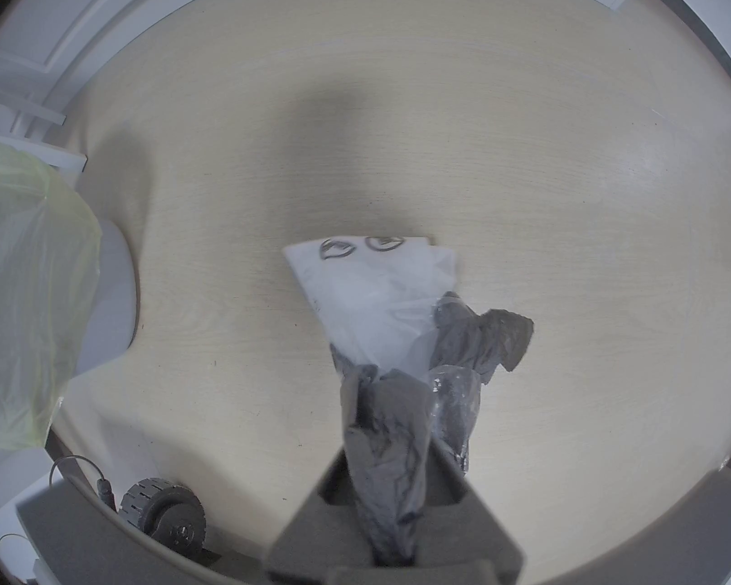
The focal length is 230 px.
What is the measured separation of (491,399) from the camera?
0.610 ft

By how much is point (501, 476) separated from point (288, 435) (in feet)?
0.774

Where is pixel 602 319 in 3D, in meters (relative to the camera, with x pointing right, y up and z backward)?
(0.237, -0.028, -0.167)

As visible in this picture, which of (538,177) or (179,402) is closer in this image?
(538,177)

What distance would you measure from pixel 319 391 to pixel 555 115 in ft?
1.138

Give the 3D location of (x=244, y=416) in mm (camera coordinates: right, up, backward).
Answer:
(-125, -125, -211)

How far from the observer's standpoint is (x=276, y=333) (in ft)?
0.647

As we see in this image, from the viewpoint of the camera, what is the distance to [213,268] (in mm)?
198

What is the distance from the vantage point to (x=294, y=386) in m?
0.201

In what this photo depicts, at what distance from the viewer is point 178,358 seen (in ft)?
0.698

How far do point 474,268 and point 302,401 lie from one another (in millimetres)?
190

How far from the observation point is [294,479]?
8.47 inches

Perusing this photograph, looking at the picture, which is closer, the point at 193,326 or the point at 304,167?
the point at 304,167

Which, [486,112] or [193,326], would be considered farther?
[193,326]

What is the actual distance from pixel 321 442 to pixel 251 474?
11.5 cm

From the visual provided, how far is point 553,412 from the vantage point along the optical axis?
0.182 m

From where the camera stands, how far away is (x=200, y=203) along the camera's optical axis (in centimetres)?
19.3

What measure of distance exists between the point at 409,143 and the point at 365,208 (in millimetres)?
66

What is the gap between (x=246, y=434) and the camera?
0.213 meters

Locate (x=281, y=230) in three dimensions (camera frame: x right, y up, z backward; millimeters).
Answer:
(-70, 51, -187)

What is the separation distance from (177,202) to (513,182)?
317 mm
